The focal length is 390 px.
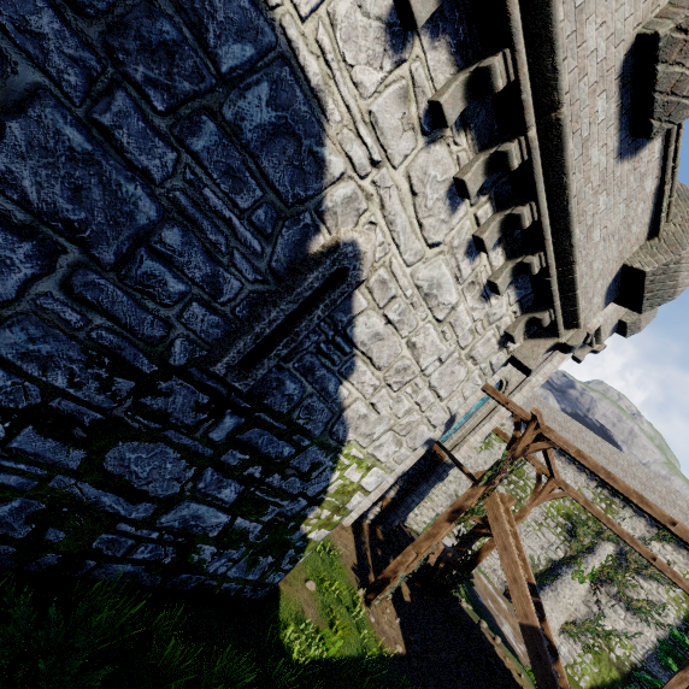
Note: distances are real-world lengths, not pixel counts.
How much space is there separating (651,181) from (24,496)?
9.88 m

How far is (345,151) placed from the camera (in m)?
4.07

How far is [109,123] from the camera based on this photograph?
2981mm

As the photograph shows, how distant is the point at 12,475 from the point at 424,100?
5926 millimetres

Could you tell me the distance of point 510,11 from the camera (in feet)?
12.4

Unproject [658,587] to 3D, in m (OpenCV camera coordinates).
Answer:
(23.40, 18.13, 29.16)

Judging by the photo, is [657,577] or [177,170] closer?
[177,170]

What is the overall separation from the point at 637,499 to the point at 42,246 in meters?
13.5

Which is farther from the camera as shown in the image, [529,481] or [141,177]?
[529,481]

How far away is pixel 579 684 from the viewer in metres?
28.3

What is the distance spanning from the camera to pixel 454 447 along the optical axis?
17692 mm

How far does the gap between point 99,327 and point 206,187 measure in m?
1.69

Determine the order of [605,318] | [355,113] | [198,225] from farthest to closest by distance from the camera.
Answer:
[605,318], [355,113], [198,225]

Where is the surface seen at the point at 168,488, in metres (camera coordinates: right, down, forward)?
(-2.36, 1.93, 5.10)

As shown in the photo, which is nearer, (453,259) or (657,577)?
(453,259)

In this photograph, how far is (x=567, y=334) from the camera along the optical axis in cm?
780

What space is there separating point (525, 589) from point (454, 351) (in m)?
9.10

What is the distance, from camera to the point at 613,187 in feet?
19.7

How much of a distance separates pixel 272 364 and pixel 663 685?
1676 centimetres

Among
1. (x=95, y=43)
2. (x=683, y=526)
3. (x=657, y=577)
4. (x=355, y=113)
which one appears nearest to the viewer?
(x=95, y=43)

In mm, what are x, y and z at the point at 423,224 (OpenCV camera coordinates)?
(1036, -1575, 5105)

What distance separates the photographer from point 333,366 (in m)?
5.55

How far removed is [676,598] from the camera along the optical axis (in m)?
28.4
